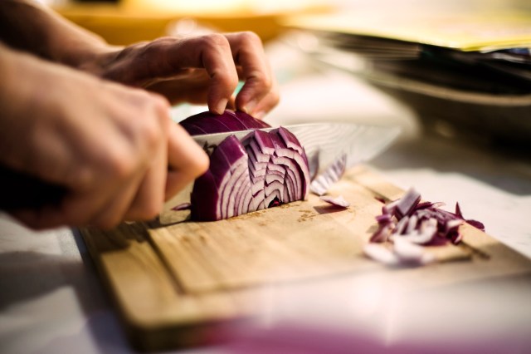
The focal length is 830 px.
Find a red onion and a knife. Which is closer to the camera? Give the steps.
Red onion: pixel (247, 167), depth: about 50.4 cm
Knife: pixel (314, 148), depth: about 56.1 cm
Compare the depths: 50.4 < 56.1
Closer to the camera: red onion
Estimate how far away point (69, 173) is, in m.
0.387
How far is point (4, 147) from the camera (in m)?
0.381
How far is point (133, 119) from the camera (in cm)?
39.7
